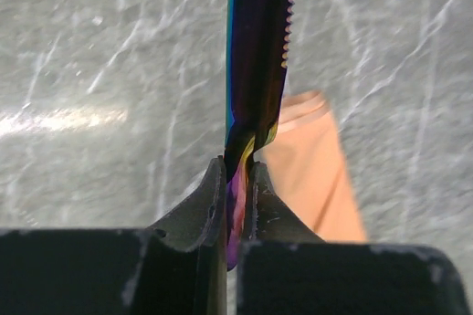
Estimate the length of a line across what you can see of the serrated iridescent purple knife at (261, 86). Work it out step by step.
Actual size ≈ 1.9 cm
Endpoints: (226, 85), (282, 87)
Size in pixels = √((282 - 226)² + (87 - 85)²) = 56 px
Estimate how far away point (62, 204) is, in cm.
30.9
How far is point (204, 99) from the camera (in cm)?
35.4
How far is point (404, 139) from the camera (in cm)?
43.1
